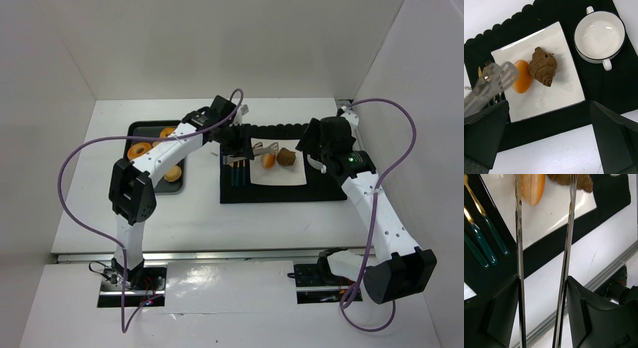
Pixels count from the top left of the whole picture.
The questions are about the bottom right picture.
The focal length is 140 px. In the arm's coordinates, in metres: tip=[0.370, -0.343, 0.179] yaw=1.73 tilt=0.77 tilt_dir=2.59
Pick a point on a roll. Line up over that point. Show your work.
Roll: at (533, 187)
Where the gripper would land: (502, 248)
Gap right in the picture ≈ 0.043 m
Gap up in the picture ≈ 0.100 m
Picture right, in the arm's axes = (cos(yaw), sin(yaw)) = (cos(1.73), sin(1.73)) = (-0.159, 0.987)
Picture up, in the arm's axes = (-sin(yaw), cos(yaw)) = (-0.987, -0.159)
Move = gap right × picture right + gap up × picture up = 0.043 × (-0.159, 0.987) + 0.100 × (-0.987, -0.159) = (-0.106, 0.027) m
Goal = tip + move = (0.370, -0.343) + (-0.106, 0.027) = (0.264, -0.316) m
Length of the move = √((-0.106)² + 0.027²) = 0.109 m
Lined up before the move (within 0.02 m)? 0.109 ≥ 0.02, so no
